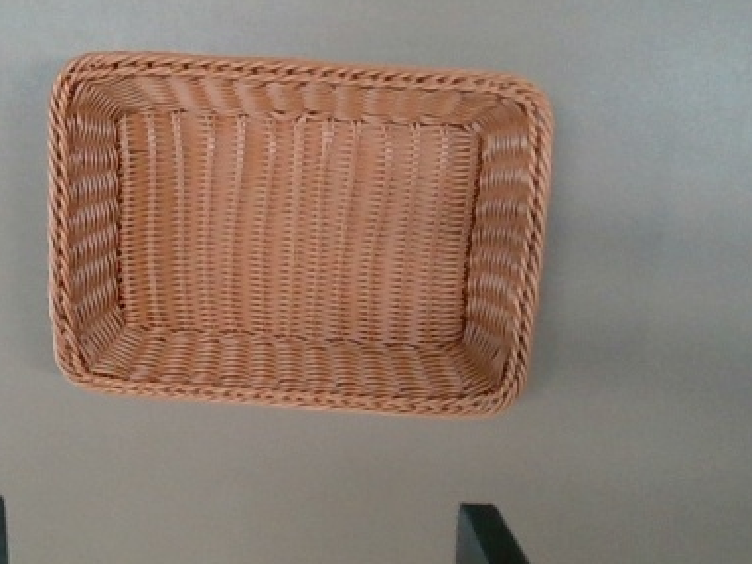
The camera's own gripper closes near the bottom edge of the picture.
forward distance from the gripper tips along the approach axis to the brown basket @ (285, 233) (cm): 43.8
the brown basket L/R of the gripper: right
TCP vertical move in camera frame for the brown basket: up
